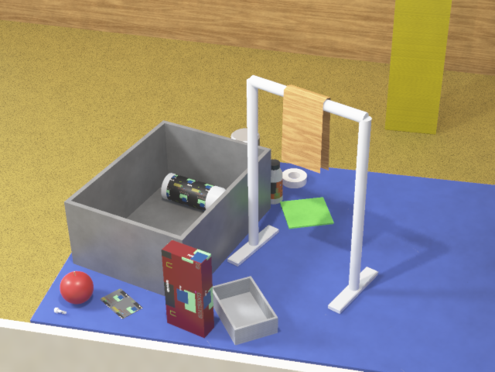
the tray at pixel x=244, y=311 depth estimate (meters): 1.92
the card at pixel x=121, y=303 distance from viewpoint (meters): 1.95
closer: point x=414, y=228 or the box at pixel x=188, y=288: box at pixel x=188, y=288
the tray at pixel x=244, y=311 ↔ point x=70, y=74 distance (meters): 2.83
depth of point x=142, y=130 (meters): 4.03
